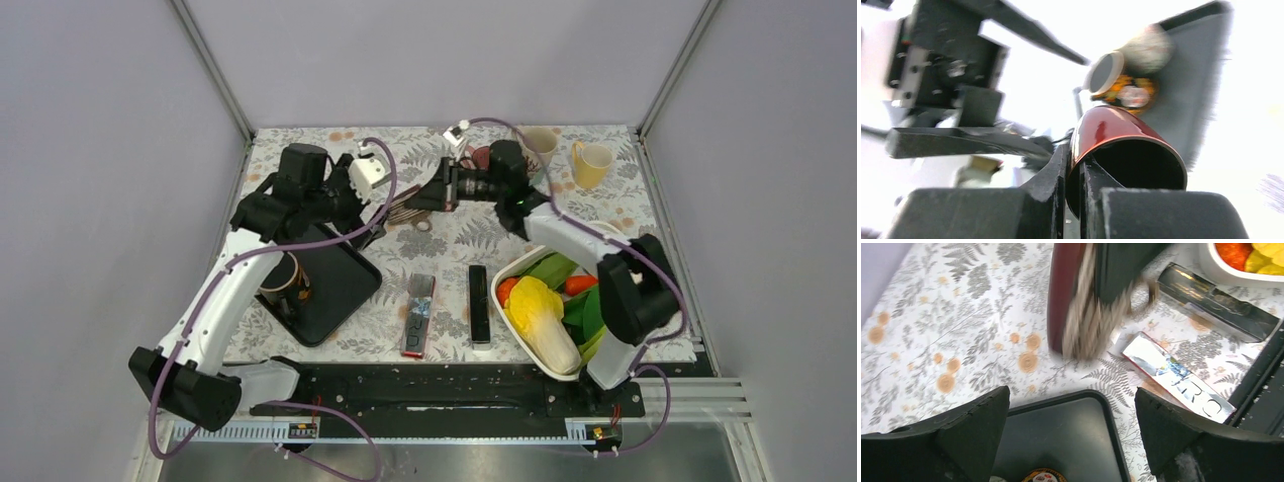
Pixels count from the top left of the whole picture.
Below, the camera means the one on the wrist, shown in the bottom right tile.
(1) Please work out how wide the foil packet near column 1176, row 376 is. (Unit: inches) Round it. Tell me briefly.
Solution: Around 2 in across.
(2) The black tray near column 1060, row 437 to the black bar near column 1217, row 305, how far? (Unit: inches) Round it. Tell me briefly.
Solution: Best guess: 14 in.
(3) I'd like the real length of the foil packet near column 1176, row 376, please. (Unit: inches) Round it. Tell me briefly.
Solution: Looks like 7 in.
